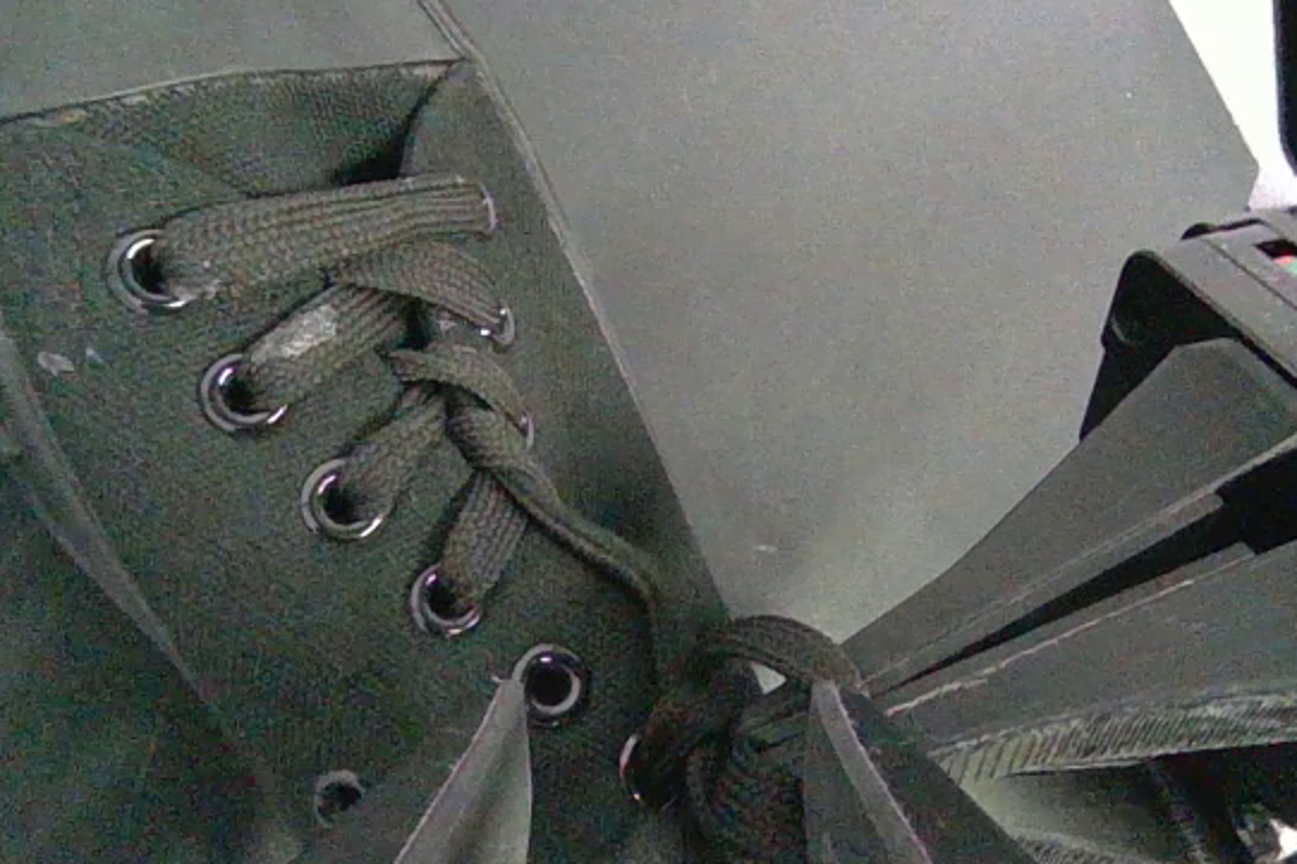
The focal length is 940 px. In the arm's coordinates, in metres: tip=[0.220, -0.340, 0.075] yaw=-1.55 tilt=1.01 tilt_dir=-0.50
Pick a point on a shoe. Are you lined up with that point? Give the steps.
Shoe: pixel (235, 266)
Spot straight below the gripper: (581, 748)
Error right in the image: about -0.045 m
Error up in the image: about 0.049 m
Image right, in the arm's axes = (cos(yaw), sin(yaw)) = (cos(-1.55), sin(-1.55)) = (0.021, -1.000)
Image up, in the arm's axes = (-sin(yaw), cos(yaw)) = (1.000, 0.021)
Move = error right * image right + error up * image up = -0.045 * (0.021, -1.000) + 0.049 * (1.000, 0.021) = (0.048, 0.046) m
New position = tip + move = (0.220, -0.340) + (0.048, 0.046) = (0.268, -0.294) m
Distance to move = sqrt(0.048^2 + 0.046^2) = 0.066 m
Lined up (within 0.02 m)? 0.066 >= 0.02, so no
